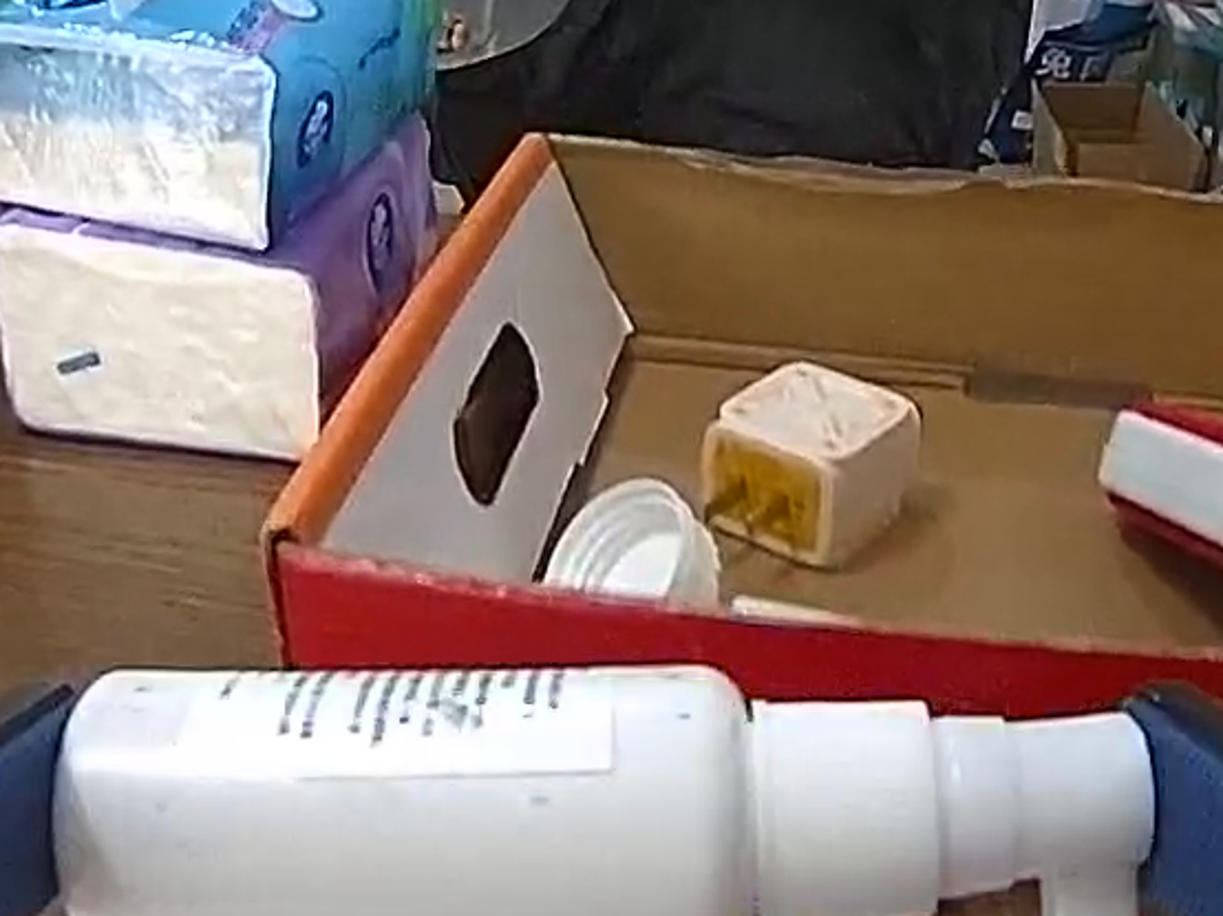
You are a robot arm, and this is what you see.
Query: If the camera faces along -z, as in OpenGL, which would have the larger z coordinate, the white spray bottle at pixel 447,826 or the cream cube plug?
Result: the white spray bottle
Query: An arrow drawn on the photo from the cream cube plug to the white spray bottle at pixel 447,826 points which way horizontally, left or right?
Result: left
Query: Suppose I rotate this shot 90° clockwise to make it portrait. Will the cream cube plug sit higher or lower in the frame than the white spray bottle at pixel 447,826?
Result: lower
